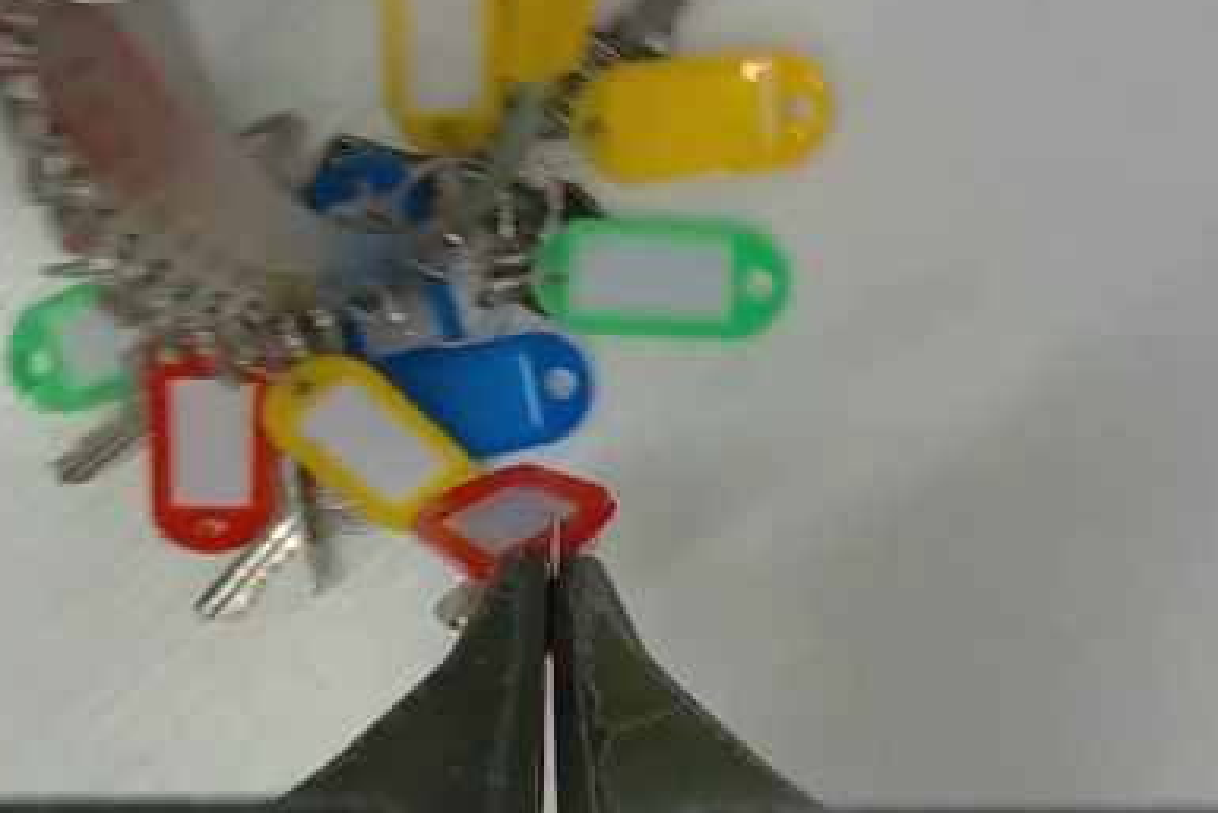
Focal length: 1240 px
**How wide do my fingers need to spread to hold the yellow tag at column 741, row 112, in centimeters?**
2.1 centimeters

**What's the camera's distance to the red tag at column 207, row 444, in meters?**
0.228 meters

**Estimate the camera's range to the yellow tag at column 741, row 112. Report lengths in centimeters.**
23.1 centimeters

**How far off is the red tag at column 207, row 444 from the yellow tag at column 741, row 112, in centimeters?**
11.7 centimeters

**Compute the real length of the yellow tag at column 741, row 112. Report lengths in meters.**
0.049 meters

